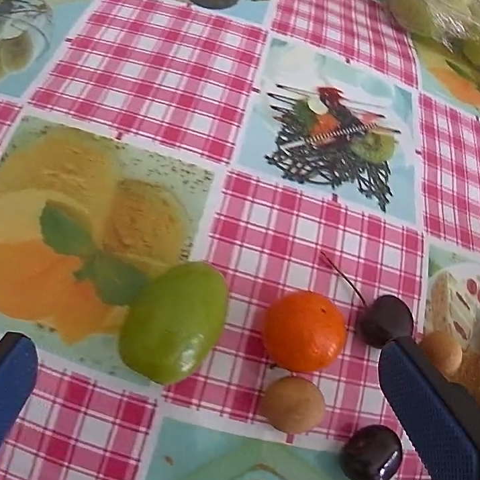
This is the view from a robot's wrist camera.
Question: Would denying that the green fruit seen at (x=172, y=325) is to the left of the tangerine seen at (x=303, y=322) be a mistake?
Answer: yes

Question: After an up-down flip of the picture, where would the green fruit seen at (x=172, y=325) sit relative to the tangerine seen at (x=303, y=322): left or right?
Answer: left

